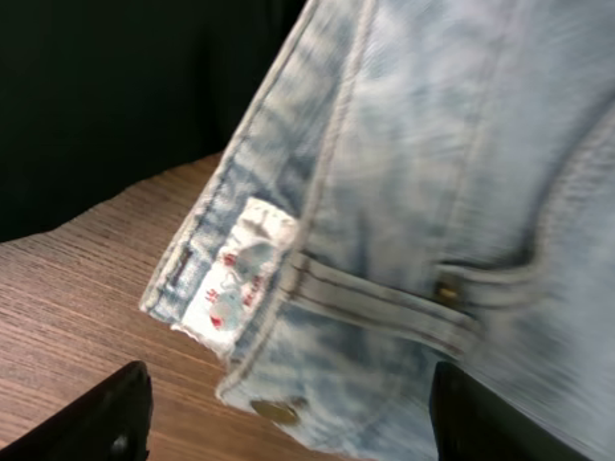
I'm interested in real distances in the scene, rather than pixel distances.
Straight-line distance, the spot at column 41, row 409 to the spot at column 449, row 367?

My estimate is 15.3 centimeters.

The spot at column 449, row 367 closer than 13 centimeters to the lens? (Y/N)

Y

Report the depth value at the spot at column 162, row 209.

It's 15.0 centimeters away.

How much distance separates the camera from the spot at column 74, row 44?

The depth is 9.8 centimeters.

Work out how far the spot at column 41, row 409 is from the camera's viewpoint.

Depth: 15.9 centimeters.

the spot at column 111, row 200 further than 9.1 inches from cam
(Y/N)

N

